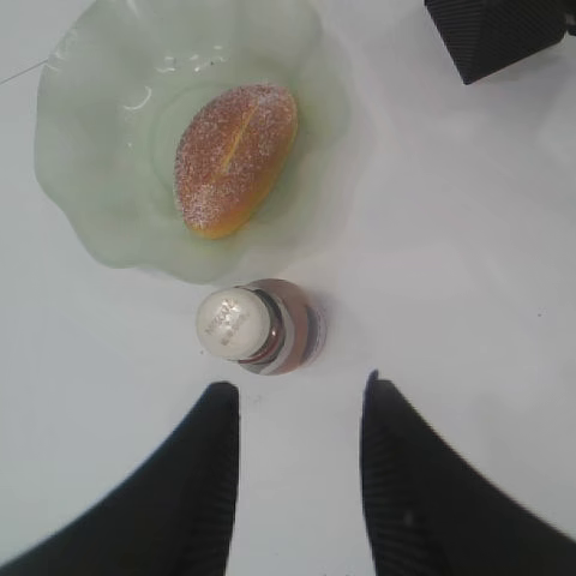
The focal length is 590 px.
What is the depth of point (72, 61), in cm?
41.6
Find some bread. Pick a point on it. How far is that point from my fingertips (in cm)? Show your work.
Where the fingertips would meet: pixel (299, 423), depth ≈ 12.0 cm
Bread: pixel (235, 144), depth ≈ 37.5 cm
Ahead = object depth − fingertip depth = 37.5 − 12.0 = 25.5 cm
Right of the fingertips ≈ -3.6 cm
Down from the fingertips ≈ -11.0 cm
Total distance = √(ahead² + right² + down²) = √(25.5² + (-3.6)² + (-11.0)²) = 28.0 cm
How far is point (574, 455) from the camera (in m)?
0.380
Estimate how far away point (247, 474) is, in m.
0.415
